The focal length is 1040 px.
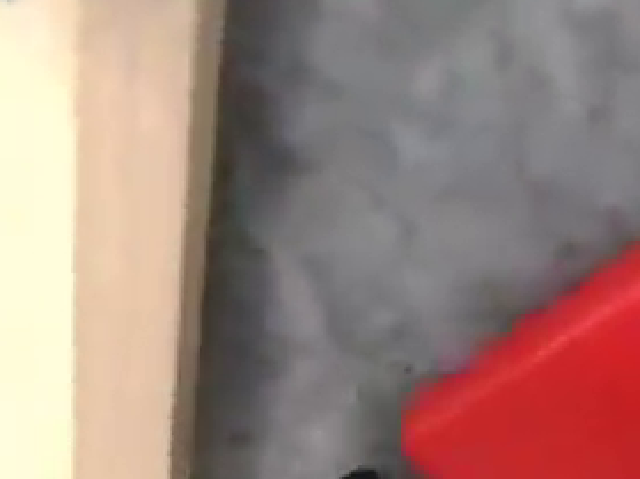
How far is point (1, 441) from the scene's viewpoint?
4.72 inches

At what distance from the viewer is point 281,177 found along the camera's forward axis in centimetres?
10.3

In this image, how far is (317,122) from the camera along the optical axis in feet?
0.329

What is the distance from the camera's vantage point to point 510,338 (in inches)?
4.14

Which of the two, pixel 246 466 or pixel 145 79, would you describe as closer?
pixel 145 79

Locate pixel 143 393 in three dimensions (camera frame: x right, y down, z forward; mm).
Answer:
(-18, 15, 106)

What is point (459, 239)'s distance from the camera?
103 millimetres

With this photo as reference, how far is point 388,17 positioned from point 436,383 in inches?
1.53

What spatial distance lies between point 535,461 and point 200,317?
3.8 centimetres

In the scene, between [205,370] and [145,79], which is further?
[205,370]

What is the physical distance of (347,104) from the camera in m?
0.099

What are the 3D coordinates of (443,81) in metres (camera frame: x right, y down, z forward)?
(0.011, -0.014, 0.096)

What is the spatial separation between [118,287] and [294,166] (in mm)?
20

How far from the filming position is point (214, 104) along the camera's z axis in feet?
0.326

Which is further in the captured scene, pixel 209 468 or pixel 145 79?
pixel 209 468

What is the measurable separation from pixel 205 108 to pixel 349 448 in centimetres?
4.2

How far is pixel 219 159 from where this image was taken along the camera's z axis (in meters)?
0.104

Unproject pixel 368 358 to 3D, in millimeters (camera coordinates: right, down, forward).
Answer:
(5, 13, 110)

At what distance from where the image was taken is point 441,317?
0.351 ft
